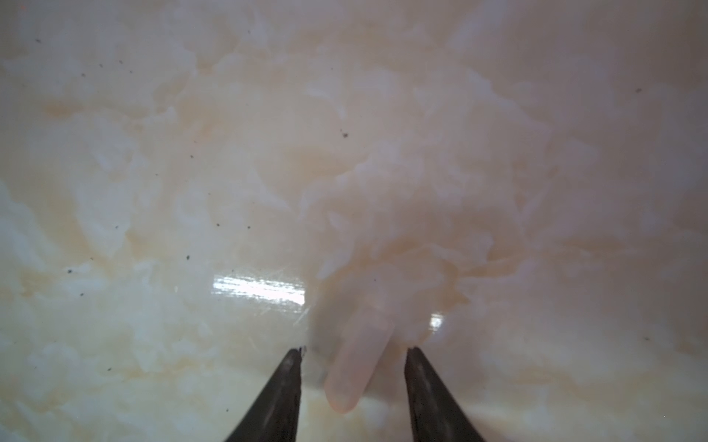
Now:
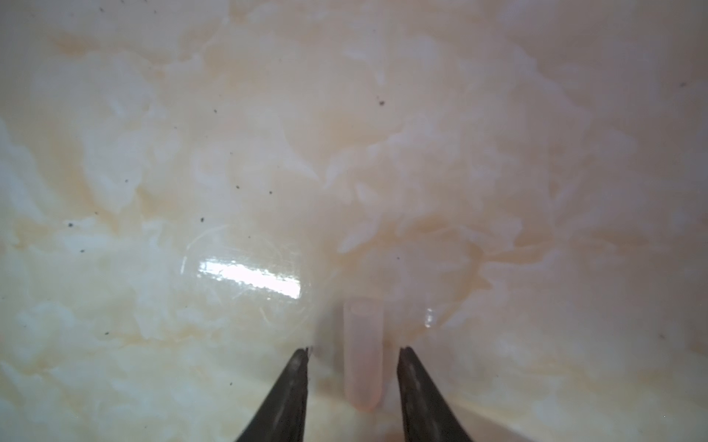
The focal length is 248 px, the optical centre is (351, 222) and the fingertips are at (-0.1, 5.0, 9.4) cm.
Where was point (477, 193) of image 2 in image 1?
[445, 212]
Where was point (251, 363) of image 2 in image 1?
[244, 389]
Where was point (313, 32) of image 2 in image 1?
[275, 76]
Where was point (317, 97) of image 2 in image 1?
[284, 135]
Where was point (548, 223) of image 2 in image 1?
[518, 235]
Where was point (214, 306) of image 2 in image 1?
[205, 337]
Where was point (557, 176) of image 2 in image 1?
[522, 190]
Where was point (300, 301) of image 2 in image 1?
[286, 327]
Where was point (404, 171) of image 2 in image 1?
[373, 196]
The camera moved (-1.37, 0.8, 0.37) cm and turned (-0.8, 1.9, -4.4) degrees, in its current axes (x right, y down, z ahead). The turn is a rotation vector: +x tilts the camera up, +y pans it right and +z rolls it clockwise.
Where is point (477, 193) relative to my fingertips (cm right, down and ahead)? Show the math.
Same point in image 1: (445, 212)
Lens distortion: small
Without the rotation = (445, 212) rotated by (0.8, -1.9, 4.4) degrees = (436, 216)
Disparity in x = 436 − 477 = -41 px
Pixels from centre = 436 − 351 = 85 px
Depth = (focal length × move right − pixels from centre × move ahead) ÷ disparity = (248 × (-1.37) − 85 × 0.37) ÷ (-41) = (-339.76 − 31.45) ÷ (-41) = -371.21 ÷ (-41) = 9.1 cm
Right of the camera = (x − centre x) × depth ÷ focal length = (477 − 351) × 9.1 ÷ 248 = 4.6 cm
Down from the camera = (y − centre y) × depth ÷ focal length = (193 − 222) × 9.1 ÷ 248 = -1.1 cm
Offset = (right, down, depth) − fingertips = (4.6, -1.1, 9.1) − (-0.1, 5.0, 9.4) = (4.7, -6.1, -0.3) cm
Would the fingertips close on that exact spot? no
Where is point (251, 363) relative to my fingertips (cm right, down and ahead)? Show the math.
Same point in image 1: (244, 389)
Lens distortion: small
Without the rotation = (244, 389) rotated by (0.8, -1.9, 4.4) degrees = (223, 378)
Disparity in x = 223 − 251 = -28 px
Pixels from centre = 223 − 351 = -128 px
Depth = (focal length × move right − pixels from centre × move ahead) ÷ disparity = (248 × (-1.37) − (-128) × 0.37) ÷ (-28) = (-339.76 − (-47.36)) ÷ (-28) = -292.4 ÷ (-28) = 10.4 cm
Right of the camera ≈ -4.3 cm
Down from the camera ≈ 5.5 cm
Offset = (right, down, depth) − fingertips = (-4.3, 5.5, 10.4) − (-0.1, 5.0, 9.4) = (-4.2, 0.5, 1.0) cm
Would the fingertips close on that exact spot? maybe
